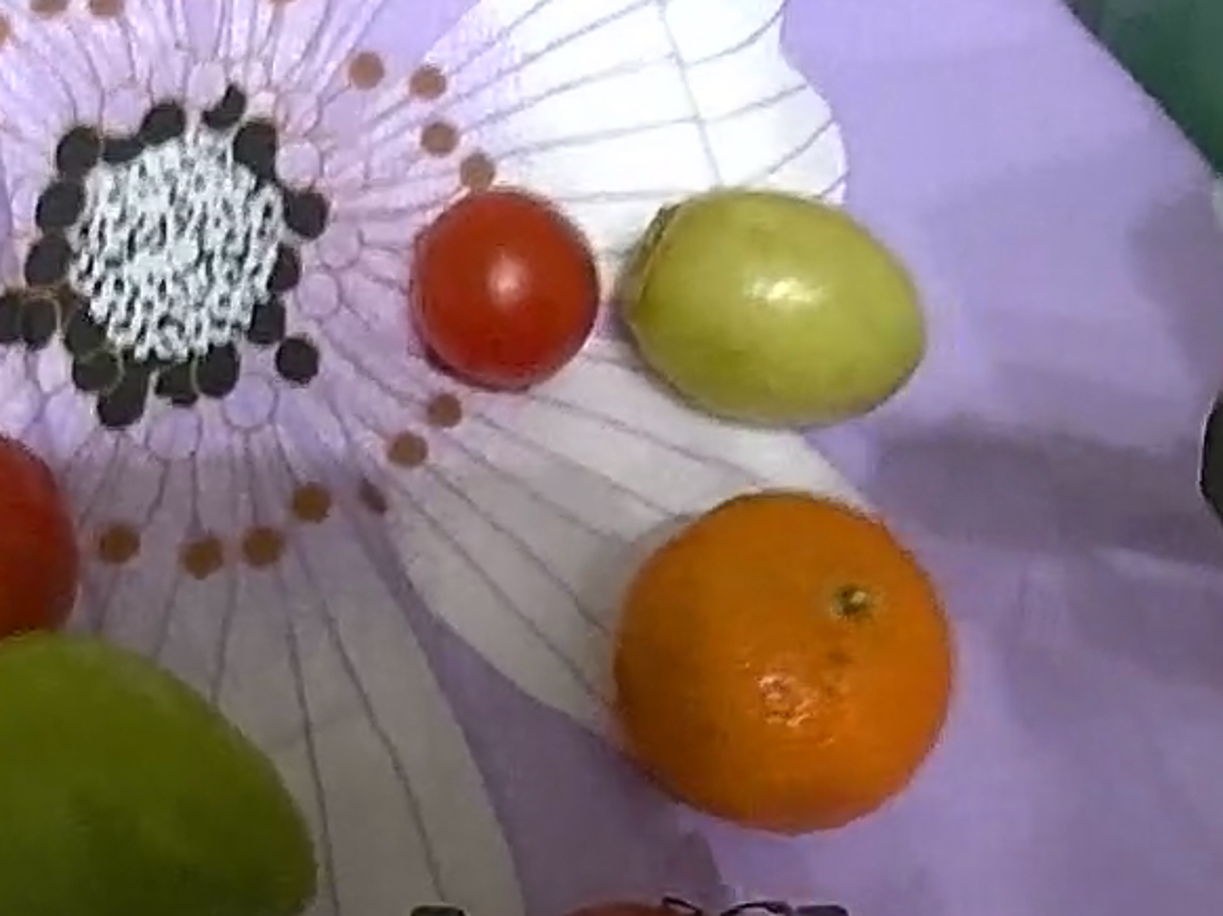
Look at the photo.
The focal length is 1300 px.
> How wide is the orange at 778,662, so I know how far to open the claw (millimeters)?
~40 mm
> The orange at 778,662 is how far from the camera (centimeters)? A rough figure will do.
~14 cm
